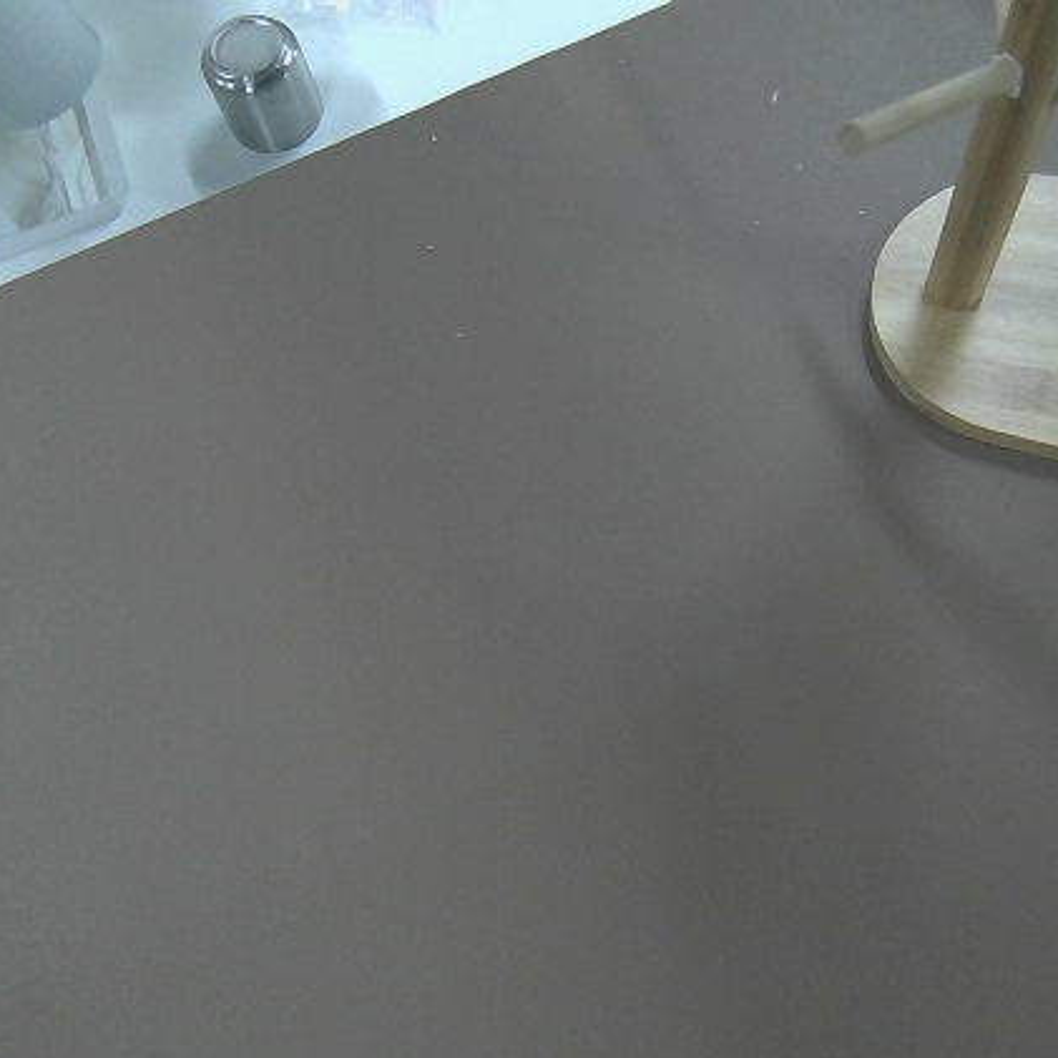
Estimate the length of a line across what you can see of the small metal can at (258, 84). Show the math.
True span ≈ 5.6 cm
Endpoints: (220, 103), (304, 64)
Span in the image = sqrt((304 - 220)^2 + (103 - 64)^2) = 93 px
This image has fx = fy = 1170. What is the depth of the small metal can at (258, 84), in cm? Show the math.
Depth = focal length * true span / span in the image = 1170 * 5.6 / 93 = 70.5 cm
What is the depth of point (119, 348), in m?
0.532
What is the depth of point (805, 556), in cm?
46.7
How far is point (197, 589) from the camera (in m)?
0.487
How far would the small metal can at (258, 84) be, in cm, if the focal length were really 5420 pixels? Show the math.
Depth = focal length * true span / span in the image = 5420 * 5.6 / 93 = 326.4 cm
